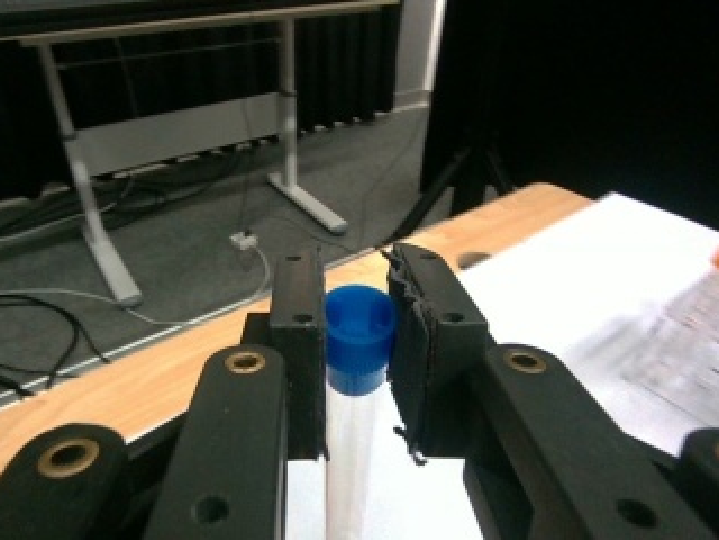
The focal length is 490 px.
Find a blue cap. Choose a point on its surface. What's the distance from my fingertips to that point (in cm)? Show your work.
Where the fingertips would meet: at (354, 298), depth ≈ 11.2 cm
Blue cap: at (360, 311), depth ≈ 9.4 cm
Ahead = object depth - fingertip depth = 9.4 - 11.2 = -1.8 cm
Right of the fingertips ≈ -0.1 cm
Down from the fingertips ≈ 0.1 cm
Straight-line distance = √(ahead² + right² + down²) = √((-1.8)² + (-0.1)² + 0.1²) = 1.8 cm
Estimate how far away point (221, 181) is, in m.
2.000
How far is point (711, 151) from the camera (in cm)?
91.5
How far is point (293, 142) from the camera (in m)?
1.765
